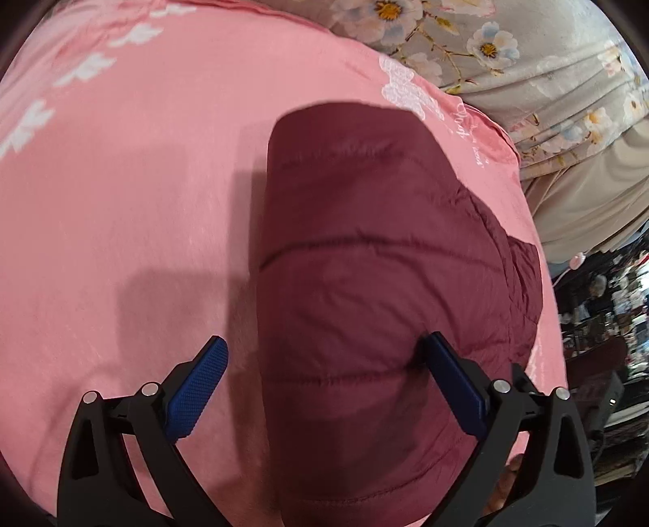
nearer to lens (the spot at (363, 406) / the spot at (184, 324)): the spot at (363, 406)
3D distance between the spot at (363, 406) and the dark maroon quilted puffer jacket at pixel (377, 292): 5 cm
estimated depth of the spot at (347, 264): 11 cm
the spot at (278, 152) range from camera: 14 cm
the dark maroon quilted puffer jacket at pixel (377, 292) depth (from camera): 10 cm
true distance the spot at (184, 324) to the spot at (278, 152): 12 cm
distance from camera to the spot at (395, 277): 11 cm
